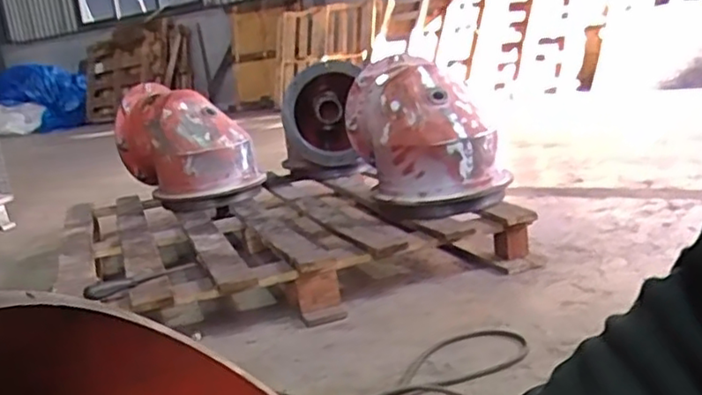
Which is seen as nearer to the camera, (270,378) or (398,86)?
(270,378)

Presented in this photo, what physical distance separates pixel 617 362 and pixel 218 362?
0.788 ft

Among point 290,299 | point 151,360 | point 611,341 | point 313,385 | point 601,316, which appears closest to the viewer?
point 611,341

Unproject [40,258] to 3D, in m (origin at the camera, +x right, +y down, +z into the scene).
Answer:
(-0.948, 0.187, 2.024)

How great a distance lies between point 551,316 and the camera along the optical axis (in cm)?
126.2

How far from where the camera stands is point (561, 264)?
1508 mm

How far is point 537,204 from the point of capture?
6.488 feet

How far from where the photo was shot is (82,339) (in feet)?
1.213

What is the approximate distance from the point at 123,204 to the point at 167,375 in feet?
5.877

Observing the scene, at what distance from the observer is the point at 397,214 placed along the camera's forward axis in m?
1.556

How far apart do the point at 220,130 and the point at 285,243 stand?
0.541 meters

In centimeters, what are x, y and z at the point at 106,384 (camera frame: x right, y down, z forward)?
(-14.8, 11.3, 40.1)

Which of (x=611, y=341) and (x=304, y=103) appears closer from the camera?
(x=611, y=341)

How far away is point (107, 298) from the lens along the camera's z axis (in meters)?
1.266

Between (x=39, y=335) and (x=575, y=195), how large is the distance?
6.237 ft

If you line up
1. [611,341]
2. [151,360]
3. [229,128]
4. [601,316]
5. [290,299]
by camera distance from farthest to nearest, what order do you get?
[229,128] > [290,299] > [601,316] > [151,360] > [611,341]

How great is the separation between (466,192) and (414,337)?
412 mm

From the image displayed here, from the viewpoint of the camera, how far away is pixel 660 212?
5.901 ft

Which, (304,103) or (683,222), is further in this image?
(304,103)

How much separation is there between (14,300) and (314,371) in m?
0.862

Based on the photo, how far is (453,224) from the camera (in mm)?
1505

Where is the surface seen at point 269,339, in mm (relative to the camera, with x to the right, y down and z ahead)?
(-161, 279, 1310)

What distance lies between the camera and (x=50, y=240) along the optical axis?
226.2 centimetres
